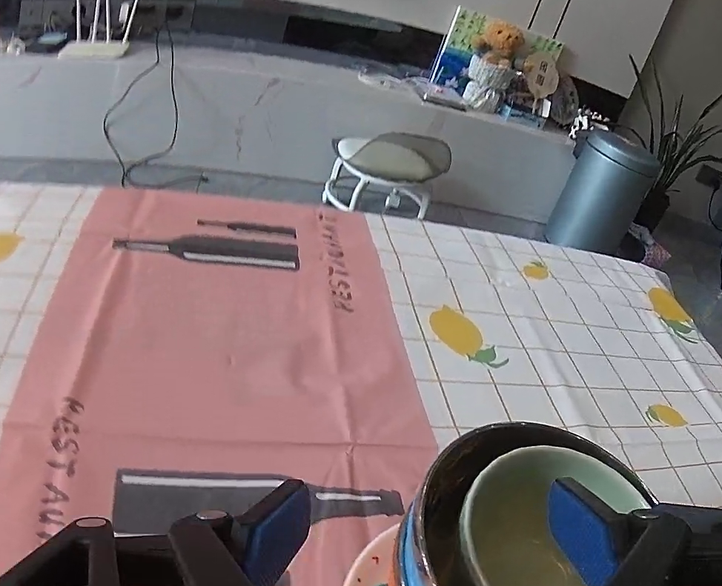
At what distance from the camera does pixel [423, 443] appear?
36.4 centimetres

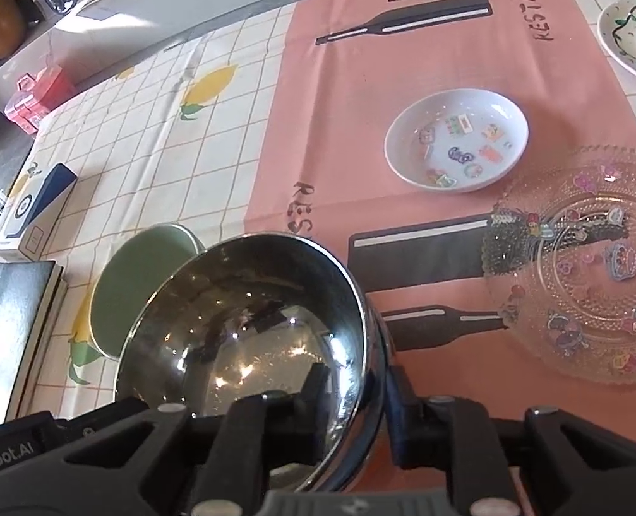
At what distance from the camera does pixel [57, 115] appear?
64.7 centimetres

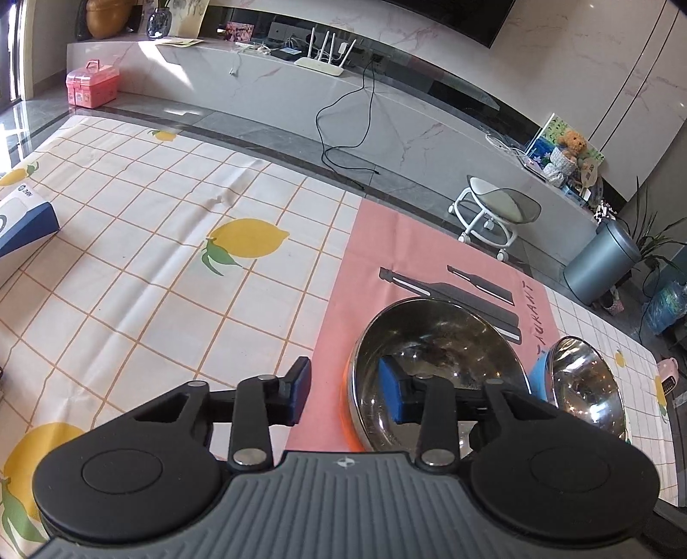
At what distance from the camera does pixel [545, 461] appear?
5.1 centimetres

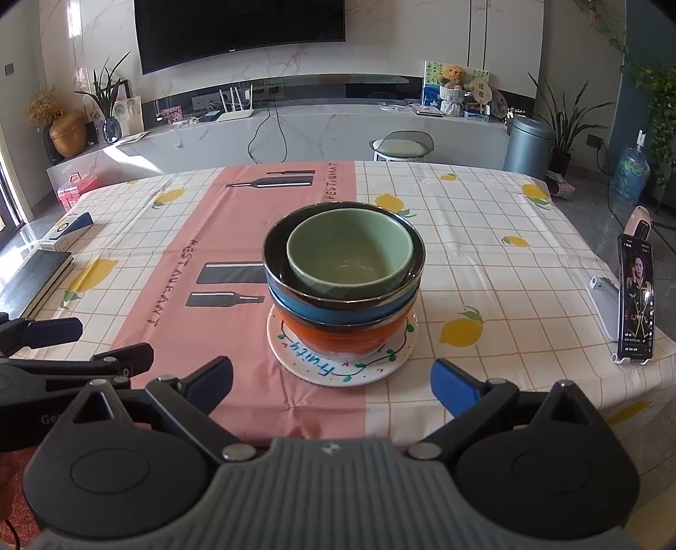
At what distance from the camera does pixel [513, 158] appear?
132.7 centimetres

